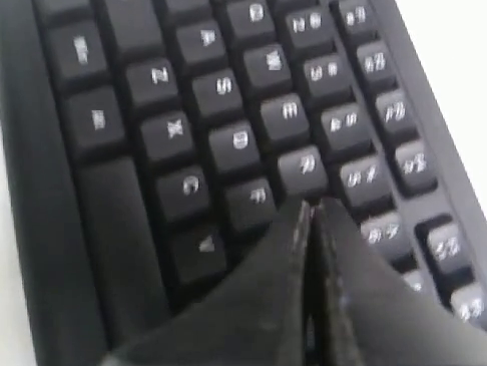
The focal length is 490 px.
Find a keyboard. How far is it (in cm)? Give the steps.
Position in the image: (196, 77)
Opposite edges: (12, 204), (447, 132)
Span in the image = √((447 - 12)² + (204 - 132)²) = 441 px
Real span ≈ 14.4 cm
Distance = focal length · real span / span in the image = 490 · 14.4 / 441 = 16.0 cm
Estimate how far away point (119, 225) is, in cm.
15.0
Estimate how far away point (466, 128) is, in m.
0.204
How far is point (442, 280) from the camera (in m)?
0.159
